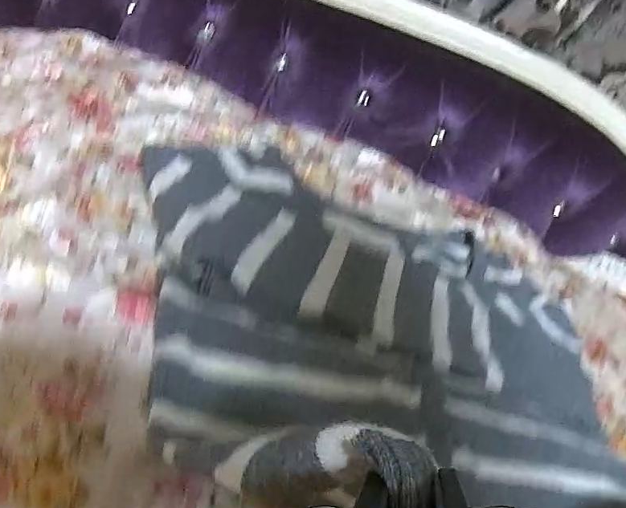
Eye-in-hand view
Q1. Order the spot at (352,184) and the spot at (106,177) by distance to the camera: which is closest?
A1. the spot at (106,177)

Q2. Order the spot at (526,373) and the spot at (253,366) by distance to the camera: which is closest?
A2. the spot at (253,366)

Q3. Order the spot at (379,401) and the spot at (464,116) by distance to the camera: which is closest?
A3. the spot at (379,401)

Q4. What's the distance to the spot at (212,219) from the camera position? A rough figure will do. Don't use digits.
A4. thirty-six centimetres

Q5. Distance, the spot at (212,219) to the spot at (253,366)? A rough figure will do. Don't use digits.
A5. eleven centimetres

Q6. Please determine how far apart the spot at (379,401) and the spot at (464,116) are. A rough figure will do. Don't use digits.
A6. forty-four centimetres

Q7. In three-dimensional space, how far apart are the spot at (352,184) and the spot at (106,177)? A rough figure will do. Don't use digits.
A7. twenty-five centimetres

